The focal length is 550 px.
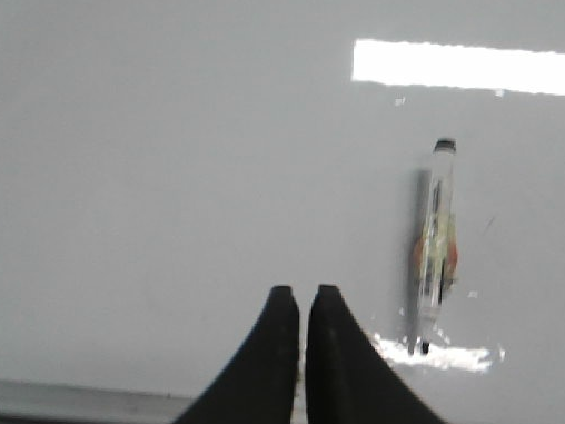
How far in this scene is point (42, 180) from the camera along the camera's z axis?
38.2 centimetres

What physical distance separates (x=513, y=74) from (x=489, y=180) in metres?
0.093

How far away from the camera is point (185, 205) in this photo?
0.381 metres

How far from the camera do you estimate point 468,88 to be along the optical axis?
41.1 cm

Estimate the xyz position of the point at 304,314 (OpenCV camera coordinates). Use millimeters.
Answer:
(4, 19, 103)

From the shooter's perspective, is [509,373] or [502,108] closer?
[509,373]

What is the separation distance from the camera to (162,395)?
350mm

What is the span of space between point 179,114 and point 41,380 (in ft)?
0.629

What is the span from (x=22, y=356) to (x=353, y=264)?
8.40 inches

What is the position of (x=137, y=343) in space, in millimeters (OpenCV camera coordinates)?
(-90, 81, 357)

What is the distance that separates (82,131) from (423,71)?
25.6 cm

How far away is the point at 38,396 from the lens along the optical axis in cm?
34.6

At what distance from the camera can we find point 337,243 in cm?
37.8

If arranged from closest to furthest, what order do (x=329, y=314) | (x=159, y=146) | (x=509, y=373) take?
(x=329, y=314), (x=509, y=373), (x=159, y=146)

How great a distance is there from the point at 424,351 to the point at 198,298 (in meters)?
0.148

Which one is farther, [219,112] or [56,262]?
[219,112]

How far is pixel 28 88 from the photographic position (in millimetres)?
400

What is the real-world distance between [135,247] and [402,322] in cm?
18.3

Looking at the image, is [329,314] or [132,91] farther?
[132,91]

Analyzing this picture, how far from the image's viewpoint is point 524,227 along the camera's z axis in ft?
1.259

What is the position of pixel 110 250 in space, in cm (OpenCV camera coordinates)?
(-11.3, 2.5, 37.1)

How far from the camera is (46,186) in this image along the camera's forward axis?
0.381 m

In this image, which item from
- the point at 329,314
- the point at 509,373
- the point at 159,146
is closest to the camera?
the point at 329,314
